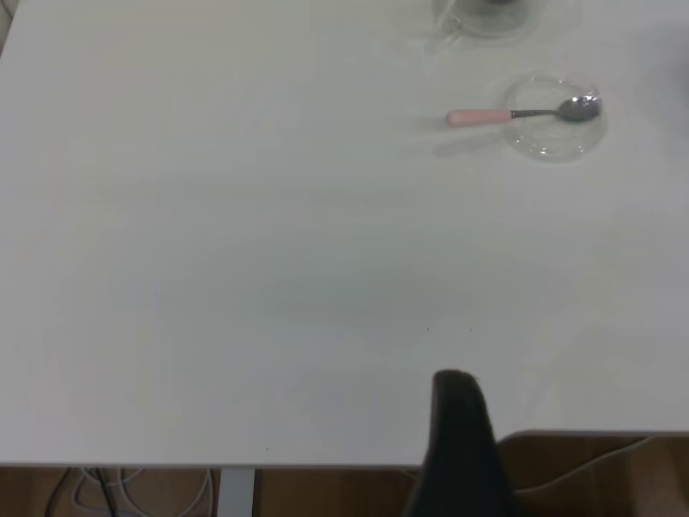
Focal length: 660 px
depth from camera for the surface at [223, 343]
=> 48.9 centimeters from the camera.
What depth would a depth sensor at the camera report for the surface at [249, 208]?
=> The surface at [249, 208] sits about 53.7 centimeters away.
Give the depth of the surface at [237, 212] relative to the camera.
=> Roughly 53.5 centimeters from the viewpoint.
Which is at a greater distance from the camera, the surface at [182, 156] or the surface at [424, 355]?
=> That's the surface at [182, 156].
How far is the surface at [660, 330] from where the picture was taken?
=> Depth: 49.3 centimeters.
